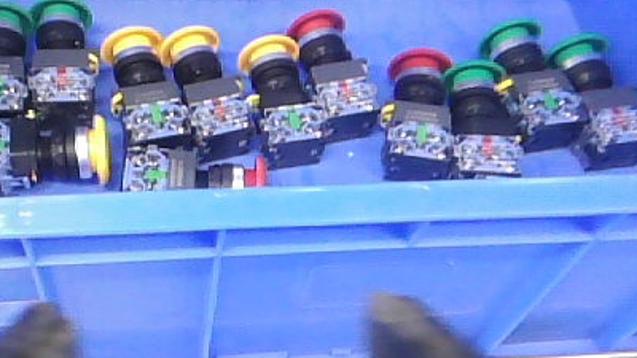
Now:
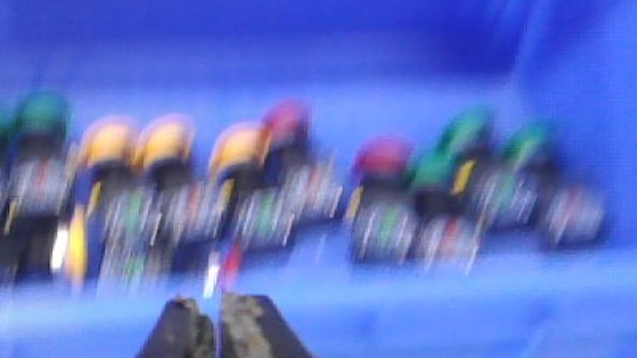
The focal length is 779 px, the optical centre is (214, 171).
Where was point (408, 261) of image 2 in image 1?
[442, 173]
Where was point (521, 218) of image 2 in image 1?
[562, 134]
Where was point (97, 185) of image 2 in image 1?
[119, 91]
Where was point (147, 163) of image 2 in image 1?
[170, 71]
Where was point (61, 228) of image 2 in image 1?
[80, 135]
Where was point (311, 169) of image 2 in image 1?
[341, 83]
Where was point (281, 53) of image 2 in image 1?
out of view
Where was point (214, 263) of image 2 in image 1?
[239, 175]
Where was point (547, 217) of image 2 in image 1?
[590, 132]
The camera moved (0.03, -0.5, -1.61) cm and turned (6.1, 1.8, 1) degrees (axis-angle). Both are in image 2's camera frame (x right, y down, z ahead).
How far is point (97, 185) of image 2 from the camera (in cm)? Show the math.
In image 1: (119, 91)
Lens distortion: small
Corrected for the turn = (119, 91) rotated by (-6.1, -1.8, -1) degrees = (94, 176)
Shift in y = 176 - 185 = -9 px, too small to triangulate
Estimated depth ≈ 46.9 cm
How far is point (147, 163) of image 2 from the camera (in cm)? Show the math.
In image 1: (170, 71)
Lens distortion: small
Corrected for the turn = (170, 71) rotated by (-6.1, -1.8, -1) degrees = (145, 155)
Shift in y = 155 - 163 = -8 px, too small to triangulate
Estimated depth ≈ 48.1 cm
